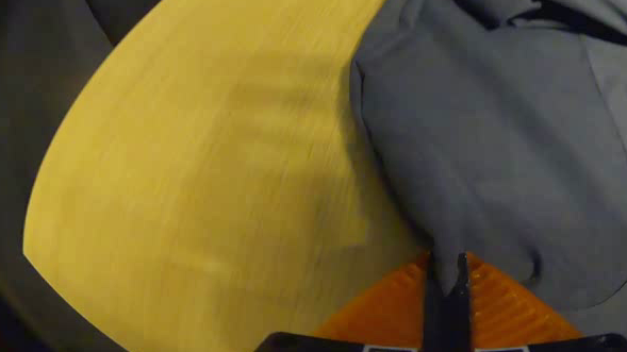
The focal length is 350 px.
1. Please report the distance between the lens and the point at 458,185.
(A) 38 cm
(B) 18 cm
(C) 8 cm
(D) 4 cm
B
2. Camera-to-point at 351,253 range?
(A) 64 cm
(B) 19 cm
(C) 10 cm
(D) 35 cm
B
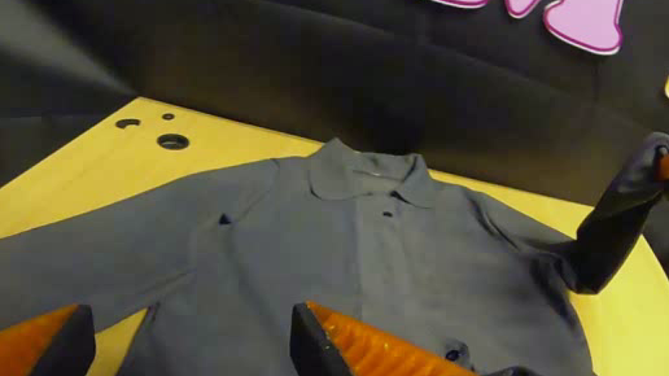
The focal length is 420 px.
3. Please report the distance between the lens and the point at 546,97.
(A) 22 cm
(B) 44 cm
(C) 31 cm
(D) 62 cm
D
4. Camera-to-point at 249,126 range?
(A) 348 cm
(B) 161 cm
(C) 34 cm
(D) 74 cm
D
